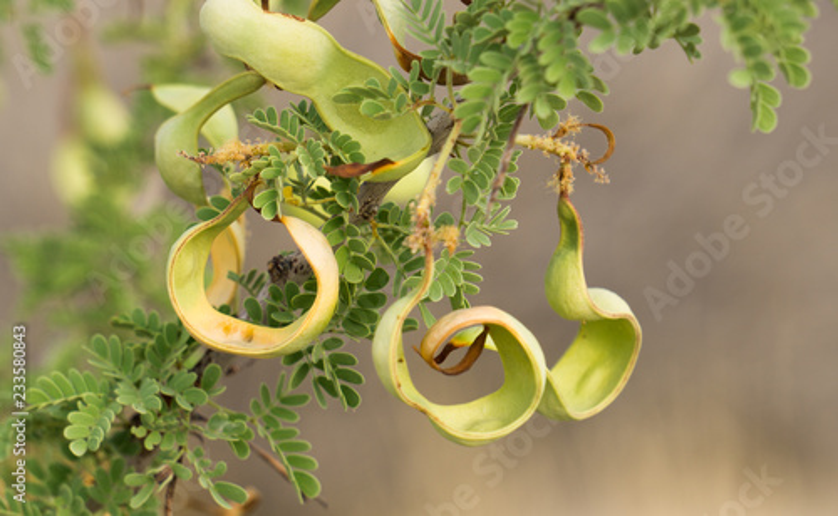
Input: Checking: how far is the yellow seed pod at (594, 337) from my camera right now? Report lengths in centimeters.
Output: 27.0 centimeters
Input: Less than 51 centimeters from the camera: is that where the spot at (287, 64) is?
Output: yes
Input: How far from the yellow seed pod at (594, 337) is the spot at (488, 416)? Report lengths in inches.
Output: 1.4 inches
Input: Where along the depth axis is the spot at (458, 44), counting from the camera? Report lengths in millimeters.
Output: 241 millimeters
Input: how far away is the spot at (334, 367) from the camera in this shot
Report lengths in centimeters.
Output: 28.9 centimeters
